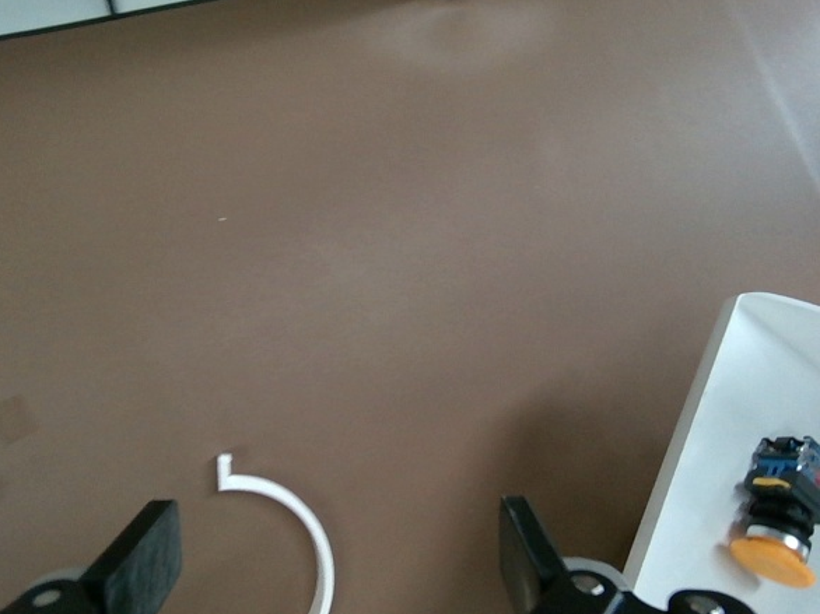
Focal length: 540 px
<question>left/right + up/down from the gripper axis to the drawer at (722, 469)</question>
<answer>0.252 meters to the right, then 0.071 meters down</answer>
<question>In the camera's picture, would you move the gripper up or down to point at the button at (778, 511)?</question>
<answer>Down</answer>
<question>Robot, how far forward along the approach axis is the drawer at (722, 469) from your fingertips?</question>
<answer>0.207 meters</answer>
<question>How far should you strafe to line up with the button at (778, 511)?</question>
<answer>0.281 meters to the right</answer>
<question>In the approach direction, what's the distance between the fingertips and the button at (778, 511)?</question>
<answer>0.191 meters</answer>
